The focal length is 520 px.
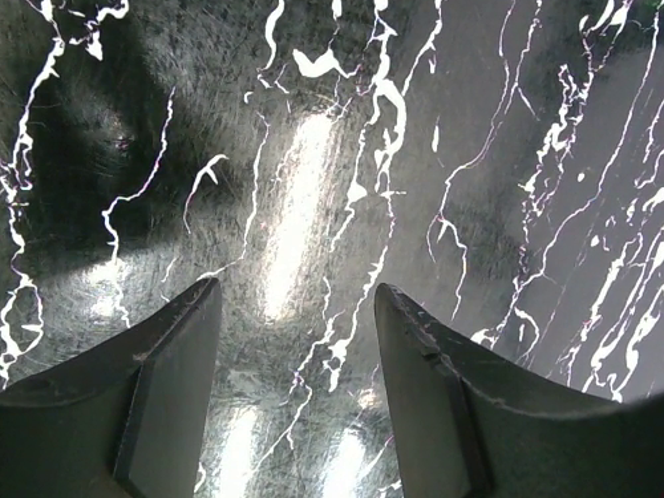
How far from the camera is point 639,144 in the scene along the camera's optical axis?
27.7cm

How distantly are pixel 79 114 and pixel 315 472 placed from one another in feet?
0.627

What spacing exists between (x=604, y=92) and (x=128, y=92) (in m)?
0.215

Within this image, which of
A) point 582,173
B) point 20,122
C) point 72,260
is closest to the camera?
point 20,122

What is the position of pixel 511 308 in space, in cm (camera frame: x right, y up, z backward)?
(9.4, -3.1, -27.6)

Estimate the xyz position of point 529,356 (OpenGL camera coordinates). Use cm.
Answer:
(11.3, -6.2, -30.6)

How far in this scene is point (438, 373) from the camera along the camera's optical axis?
85 millimetres

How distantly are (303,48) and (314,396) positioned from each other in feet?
0.468

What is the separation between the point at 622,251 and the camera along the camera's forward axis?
31.2 centimetres

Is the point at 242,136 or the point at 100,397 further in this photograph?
the point at 242,136

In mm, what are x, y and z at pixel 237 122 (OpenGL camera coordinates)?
(-30, 39, -158)

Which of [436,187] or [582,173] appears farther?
[582,173]

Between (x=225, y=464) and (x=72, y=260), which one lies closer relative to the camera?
(x=72, y=260)

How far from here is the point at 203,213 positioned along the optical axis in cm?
16.5

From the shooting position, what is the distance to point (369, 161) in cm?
19.0

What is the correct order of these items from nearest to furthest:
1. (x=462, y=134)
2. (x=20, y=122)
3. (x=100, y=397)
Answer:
(x=100, y=397) < (x=20, y=122) < (x=462, y=134)

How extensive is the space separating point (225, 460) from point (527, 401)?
174 mm

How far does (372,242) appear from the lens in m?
0.207

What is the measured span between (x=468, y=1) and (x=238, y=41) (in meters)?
0.089

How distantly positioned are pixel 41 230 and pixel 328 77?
3.90 inches

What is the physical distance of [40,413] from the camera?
0.048 metres

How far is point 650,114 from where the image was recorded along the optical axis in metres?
0.270

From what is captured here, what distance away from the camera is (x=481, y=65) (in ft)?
0.655
